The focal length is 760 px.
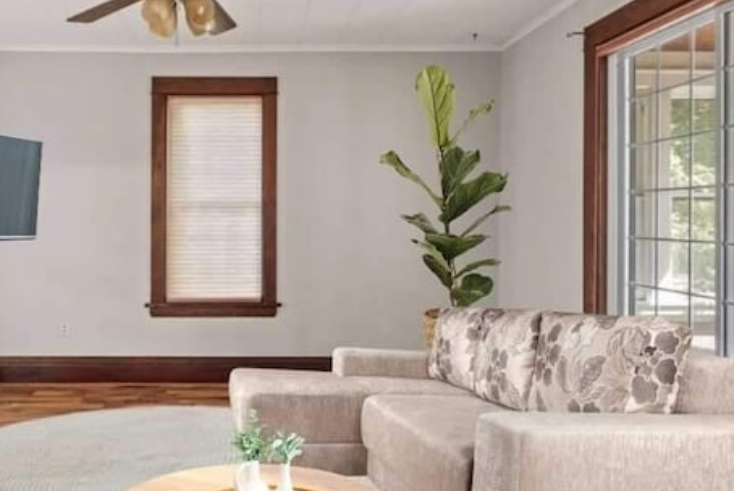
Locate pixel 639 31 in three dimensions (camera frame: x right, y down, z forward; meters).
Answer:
(1.31, -1.04, 3.73)

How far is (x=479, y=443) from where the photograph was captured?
7.50ft

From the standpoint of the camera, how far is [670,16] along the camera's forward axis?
3.49m

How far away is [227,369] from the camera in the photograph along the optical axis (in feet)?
18.5

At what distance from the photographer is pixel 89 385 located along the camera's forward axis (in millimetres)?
5502

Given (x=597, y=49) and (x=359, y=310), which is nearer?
(x=597, y=49)

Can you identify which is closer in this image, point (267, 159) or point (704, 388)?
point (704, 388)

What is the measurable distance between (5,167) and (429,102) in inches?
108

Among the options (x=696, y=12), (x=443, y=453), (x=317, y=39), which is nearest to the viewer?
(x=443, y=453)

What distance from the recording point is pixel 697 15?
339cm

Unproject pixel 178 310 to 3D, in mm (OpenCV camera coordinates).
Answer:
(-1413, 491, 5608)

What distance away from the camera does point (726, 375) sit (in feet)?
8.47

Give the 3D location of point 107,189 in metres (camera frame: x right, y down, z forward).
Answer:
(-1.95, -0.42, 5.57)

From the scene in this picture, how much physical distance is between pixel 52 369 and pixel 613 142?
418 cm

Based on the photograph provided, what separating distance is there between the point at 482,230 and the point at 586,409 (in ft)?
10.4

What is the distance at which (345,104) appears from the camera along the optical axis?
18.7ft

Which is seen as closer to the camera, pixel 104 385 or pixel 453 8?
pixel 453 8

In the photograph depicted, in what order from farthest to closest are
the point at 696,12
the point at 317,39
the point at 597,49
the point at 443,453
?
the point at 317,39 > the point at 597,49 > the point at 696,12 > the point at 443,453

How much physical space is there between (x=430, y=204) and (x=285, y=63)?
5.04ft

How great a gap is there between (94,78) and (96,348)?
203 centimetres

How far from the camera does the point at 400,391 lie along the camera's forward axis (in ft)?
11.3

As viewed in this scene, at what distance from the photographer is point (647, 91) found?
3.91m

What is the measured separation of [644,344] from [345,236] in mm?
3280
